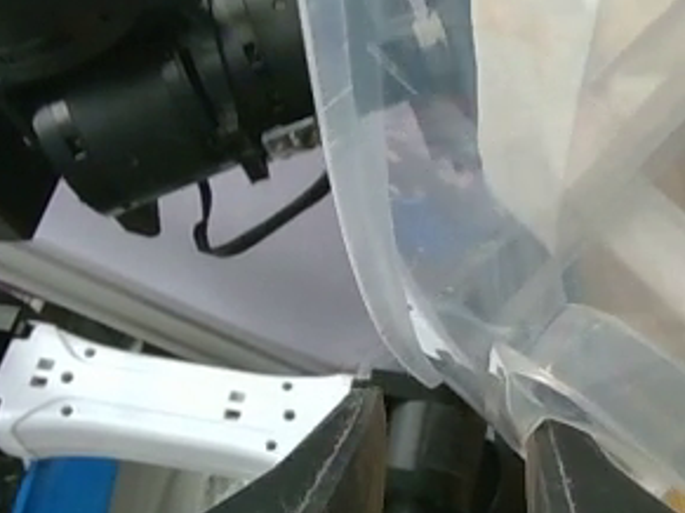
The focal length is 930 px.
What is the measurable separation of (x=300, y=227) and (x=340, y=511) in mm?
687

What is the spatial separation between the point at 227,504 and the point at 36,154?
0.798 feet

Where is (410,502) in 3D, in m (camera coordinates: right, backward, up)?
(0.036, -0.476, -0.128)

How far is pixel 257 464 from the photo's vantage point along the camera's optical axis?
19.07 inches

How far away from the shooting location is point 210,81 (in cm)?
27.7

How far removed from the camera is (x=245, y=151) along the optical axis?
28.9 centimetres

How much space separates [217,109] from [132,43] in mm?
29

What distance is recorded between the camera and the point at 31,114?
0.932ft

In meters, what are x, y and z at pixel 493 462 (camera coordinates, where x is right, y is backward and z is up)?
(0.085, -0.511, -0.116)

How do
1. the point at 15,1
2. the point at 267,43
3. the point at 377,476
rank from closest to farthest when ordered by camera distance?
the point at 377,476
the point at 15,1
the point at 267,43

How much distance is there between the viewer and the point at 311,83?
0.252 m

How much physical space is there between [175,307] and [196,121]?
572 mm

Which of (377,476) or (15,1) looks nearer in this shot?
(377,476)

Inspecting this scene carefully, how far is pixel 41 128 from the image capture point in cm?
28.3

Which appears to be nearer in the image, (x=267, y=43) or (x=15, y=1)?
(x=15, y=1)

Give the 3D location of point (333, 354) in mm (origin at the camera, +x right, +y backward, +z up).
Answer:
(-7, -887, -93)

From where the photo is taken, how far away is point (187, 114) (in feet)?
0.917

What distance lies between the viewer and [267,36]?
274 millimetres

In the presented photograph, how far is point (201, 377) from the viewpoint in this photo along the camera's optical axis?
50.6 centimetres

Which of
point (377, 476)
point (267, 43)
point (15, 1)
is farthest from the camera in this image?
point (267, 43)

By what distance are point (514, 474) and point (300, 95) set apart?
1.021ft

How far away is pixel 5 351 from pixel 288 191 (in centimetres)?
30.0

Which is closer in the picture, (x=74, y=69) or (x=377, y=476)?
(x=377, y=476)
